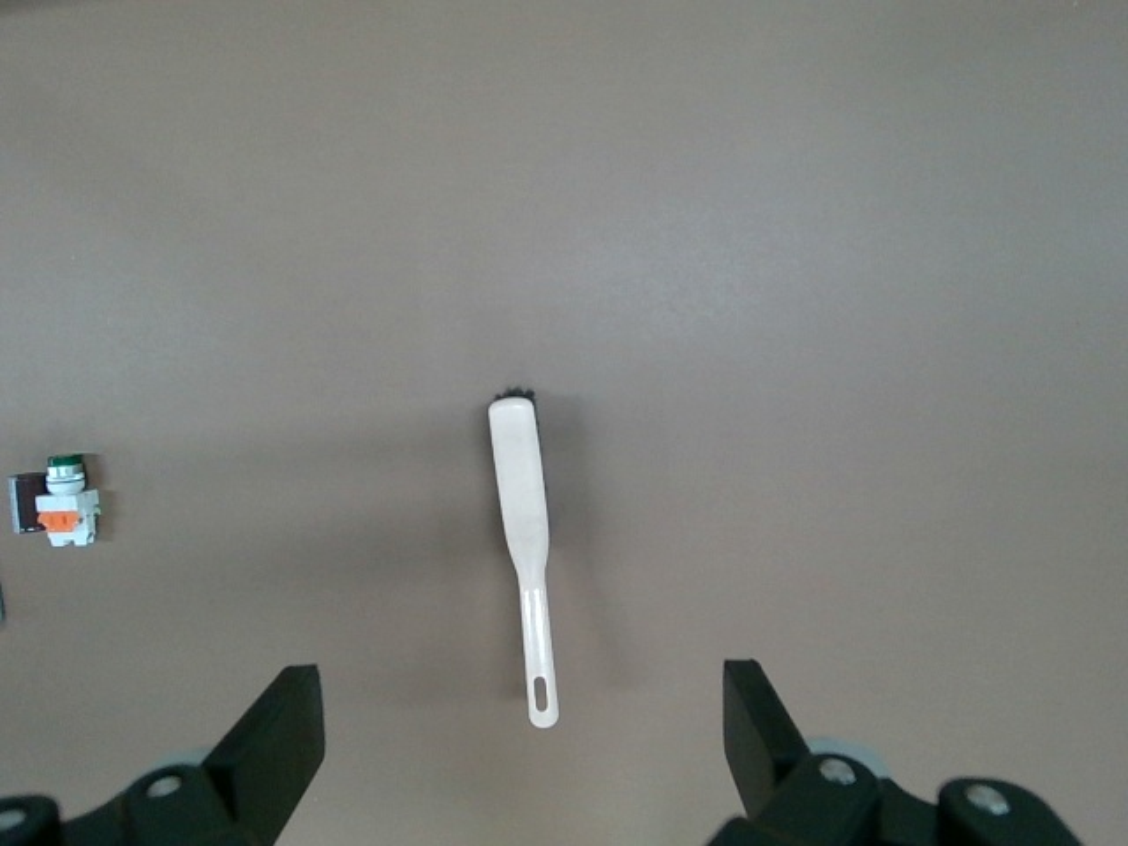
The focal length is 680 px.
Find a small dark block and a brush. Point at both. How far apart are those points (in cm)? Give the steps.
Small dark block: pixel (22, 503), depth ~ 62.5 cm
Brush: pixel (524, 512), depth ~ 59.2 cm
Offset in the image plane ~ 46.8 cm
Depth offset = 62.5 - 59.2 = 3.3 cm
Distance = sqrt(offset in the image plane**2 + depth offset**2) = sqrt(46.8**2 + 3.3**2) = 46.9 cm
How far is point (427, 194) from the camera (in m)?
0.60
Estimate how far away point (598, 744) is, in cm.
66.3
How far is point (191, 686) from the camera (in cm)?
66.3
